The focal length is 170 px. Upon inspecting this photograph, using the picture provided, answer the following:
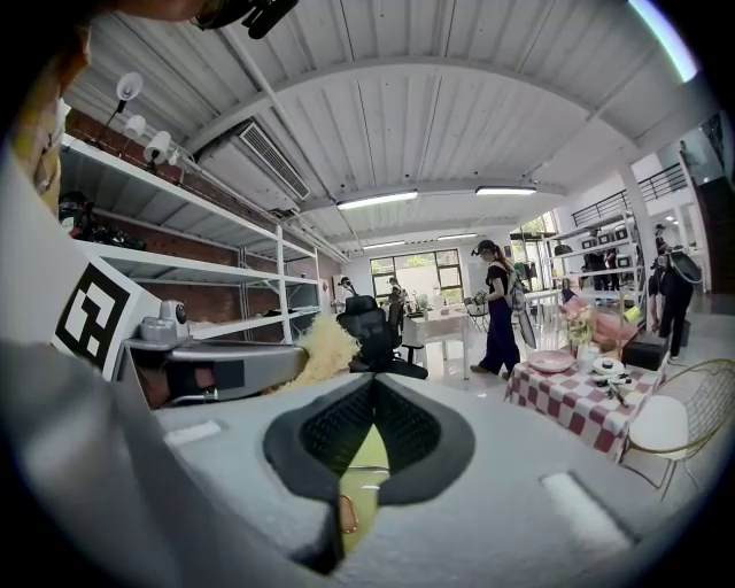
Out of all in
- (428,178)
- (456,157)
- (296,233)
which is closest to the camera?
(456,157)

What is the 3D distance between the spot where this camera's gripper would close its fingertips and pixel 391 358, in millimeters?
1668

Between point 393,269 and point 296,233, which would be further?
point 393,269

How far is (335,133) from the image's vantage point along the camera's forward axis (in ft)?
5.088

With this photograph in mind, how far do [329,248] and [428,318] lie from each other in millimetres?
3465

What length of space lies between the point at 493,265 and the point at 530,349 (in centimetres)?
179.7

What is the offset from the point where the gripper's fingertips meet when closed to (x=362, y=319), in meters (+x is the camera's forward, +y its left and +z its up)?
(1.544, 0.072, -0.239)

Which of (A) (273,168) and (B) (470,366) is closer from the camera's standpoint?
(A) (273,168)

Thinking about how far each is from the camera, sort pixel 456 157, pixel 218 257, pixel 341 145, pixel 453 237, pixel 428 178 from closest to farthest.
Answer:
pixel 218 257
pixel 341 145
pixel 456 157
pixel 428 178
pixel 453 237

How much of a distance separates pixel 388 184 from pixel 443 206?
5.191ft

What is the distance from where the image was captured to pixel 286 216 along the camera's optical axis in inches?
103.03

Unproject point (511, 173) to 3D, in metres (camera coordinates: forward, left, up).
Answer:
(2.196, -2.431, 1.991)

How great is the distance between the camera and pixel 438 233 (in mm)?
4616

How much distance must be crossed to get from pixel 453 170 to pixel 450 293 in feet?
11.293

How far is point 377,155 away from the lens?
6.474ft

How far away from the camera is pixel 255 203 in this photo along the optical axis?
2026mm

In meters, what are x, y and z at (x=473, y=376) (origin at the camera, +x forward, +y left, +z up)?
(1.852, -1.275, -1.075)

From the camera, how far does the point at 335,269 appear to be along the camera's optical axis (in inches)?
208.69

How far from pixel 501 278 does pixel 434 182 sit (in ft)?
6.461

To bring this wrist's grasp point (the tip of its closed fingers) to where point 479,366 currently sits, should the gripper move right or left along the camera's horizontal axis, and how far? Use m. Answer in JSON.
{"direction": "right", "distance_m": 1.394}

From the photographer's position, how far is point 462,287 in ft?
15.975

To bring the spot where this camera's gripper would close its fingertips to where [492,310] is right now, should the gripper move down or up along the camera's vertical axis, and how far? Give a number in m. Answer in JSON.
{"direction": "down", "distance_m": 0.177}

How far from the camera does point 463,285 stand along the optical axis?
15.979 feet

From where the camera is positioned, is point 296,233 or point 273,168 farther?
point 296,233

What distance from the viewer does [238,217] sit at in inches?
46.15

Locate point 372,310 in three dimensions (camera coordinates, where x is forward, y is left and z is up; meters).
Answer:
(1.747, -0.021, -0.215)

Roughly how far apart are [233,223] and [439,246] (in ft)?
16.315
